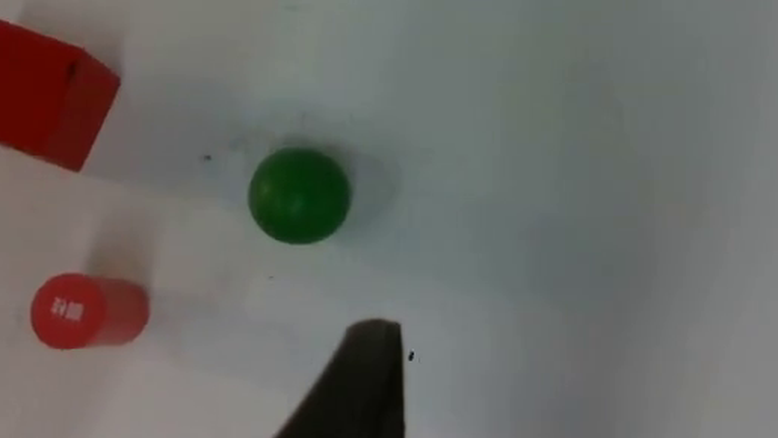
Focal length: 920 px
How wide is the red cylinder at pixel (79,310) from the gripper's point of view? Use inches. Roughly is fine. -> It's about 1 in across.
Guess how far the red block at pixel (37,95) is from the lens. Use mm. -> I'd say 388 mm.
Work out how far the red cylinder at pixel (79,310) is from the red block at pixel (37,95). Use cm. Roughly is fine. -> The distance is about 9 cm.
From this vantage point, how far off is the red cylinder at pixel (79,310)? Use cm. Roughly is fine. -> Around 36 cm.
